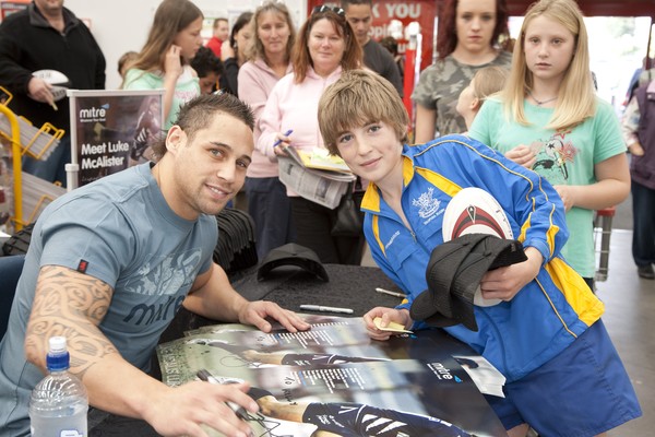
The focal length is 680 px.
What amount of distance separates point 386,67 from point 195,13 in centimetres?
105

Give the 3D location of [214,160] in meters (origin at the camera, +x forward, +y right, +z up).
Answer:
(1.36, -0.23, 0.12)

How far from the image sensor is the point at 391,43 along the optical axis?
655 cm

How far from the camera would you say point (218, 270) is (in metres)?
1.75

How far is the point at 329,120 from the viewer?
1.57 metres

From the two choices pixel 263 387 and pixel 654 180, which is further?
pixel 654 180

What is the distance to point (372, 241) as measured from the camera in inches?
64.4

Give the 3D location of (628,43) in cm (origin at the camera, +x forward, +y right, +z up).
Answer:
(794, 353, 206)

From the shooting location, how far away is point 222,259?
1976 mm

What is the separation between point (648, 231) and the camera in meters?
5.02

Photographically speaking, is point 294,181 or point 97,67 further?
point 97,67

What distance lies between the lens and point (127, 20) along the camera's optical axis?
7.78 m

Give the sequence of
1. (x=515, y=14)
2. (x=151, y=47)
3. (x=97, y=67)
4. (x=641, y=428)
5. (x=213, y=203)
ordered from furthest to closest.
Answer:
(x=515, y=14)
(x=97, y=67)
(x=151, y=47)
(x=641, y=428)
(x=213, y=203)

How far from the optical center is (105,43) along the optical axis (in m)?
7.86

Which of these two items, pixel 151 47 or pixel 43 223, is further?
pixel 151 47

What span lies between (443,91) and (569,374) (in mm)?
1534

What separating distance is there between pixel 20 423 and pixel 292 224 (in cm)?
203

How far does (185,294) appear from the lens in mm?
1479

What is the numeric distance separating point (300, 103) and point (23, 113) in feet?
6.39

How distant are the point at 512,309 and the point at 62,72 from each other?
356 centimetres

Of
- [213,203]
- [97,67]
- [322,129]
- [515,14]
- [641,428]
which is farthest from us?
[515,14]

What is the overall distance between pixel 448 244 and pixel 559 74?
951 mm

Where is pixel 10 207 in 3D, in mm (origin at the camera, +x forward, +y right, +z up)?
(3250, -1522, 55)
